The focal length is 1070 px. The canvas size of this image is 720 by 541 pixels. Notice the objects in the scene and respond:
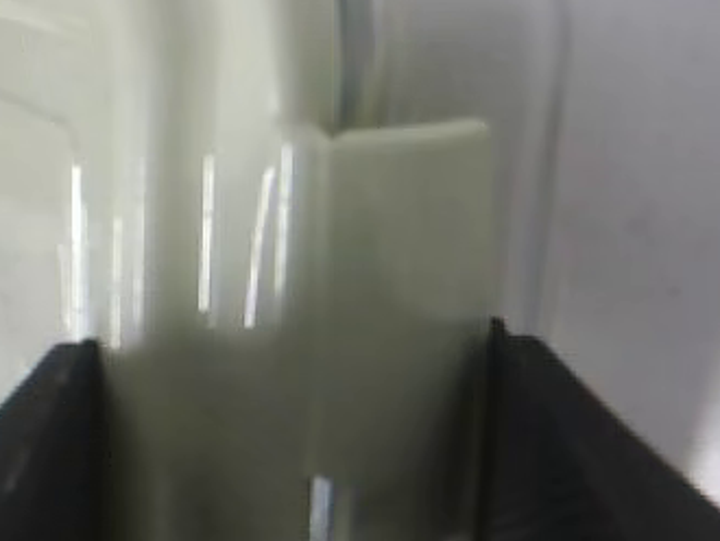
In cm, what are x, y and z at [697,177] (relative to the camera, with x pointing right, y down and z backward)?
(3.9, -1.1, -12.7)

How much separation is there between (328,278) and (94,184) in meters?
0.034

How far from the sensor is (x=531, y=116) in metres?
0.147

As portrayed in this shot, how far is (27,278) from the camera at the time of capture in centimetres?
12.8

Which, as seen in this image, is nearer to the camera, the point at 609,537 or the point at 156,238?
the point at 609,537

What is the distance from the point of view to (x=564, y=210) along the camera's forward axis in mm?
144

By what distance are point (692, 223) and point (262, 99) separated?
0.203 feet

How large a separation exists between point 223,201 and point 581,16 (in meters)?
0.062

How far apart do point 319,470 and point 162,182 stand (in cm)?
3.1

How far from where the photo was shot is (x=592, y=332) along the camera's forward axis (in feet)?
0.470

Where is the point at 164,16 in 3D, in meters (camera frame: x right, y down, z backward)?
(-0.018, -0.024, -0.097)

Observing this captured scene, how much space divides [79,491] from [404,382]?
3.2 cm

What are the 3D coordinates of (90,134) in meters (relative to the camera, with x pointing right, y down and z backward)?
(-0.029, -0.014, -0.111)

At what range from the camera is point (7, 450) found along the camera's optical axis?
0.091 meters

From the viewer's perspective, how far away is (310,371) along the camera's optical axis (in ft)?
0.307

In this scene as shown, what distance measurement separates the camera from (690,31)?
0.125m

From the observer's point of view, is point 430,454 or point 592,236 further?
point 592,236

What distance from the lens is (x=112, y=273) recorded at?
11.0cm

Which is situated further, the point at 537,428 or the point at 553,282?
the point at 553,282

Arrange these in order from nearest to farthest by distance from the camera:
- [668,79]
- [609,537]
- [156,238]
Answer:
[609,537] → [156,238] → [668,79]

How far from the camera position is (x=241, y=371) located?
9.7 cm

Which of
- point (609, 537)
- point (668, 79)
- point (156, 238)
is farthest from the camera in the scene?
point (668, 79)

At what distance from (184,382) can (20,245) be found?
0.037 metres
